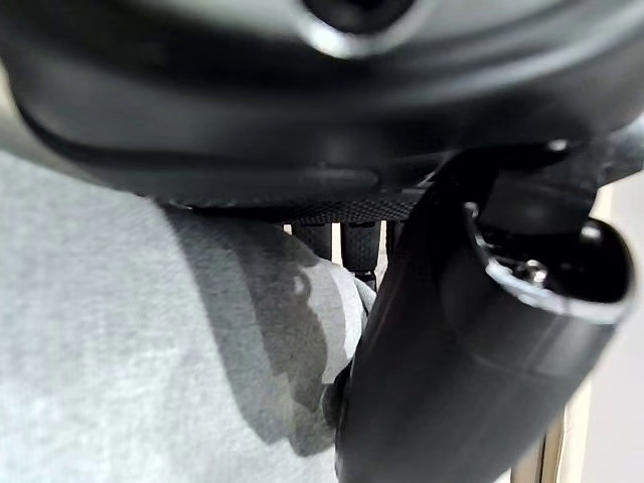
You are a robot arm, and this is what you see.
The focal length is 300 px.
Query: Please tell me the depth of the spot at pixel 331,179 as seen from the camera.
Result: 6.9 centimetres.
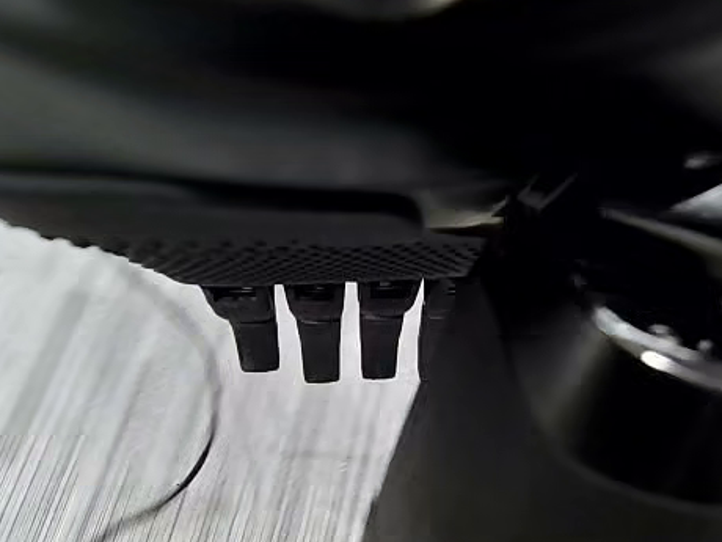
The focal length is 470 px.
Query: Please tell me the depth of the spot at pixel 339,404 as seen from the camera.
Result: 53.3 centimetres.
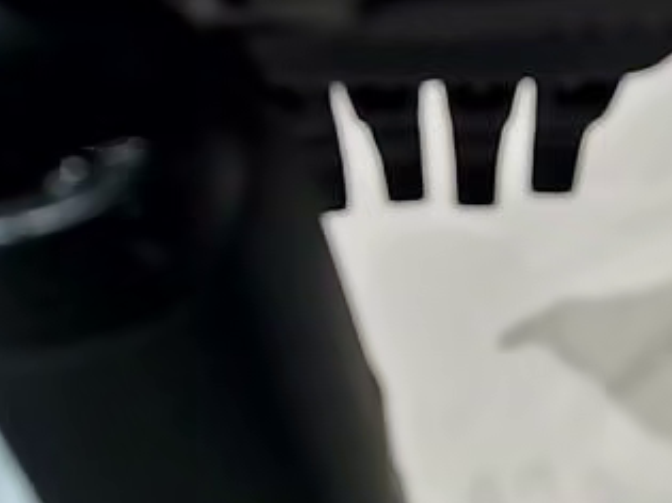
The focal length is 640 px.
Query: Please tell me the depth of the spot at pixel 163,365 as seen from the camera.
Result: 6.6 centimetres.
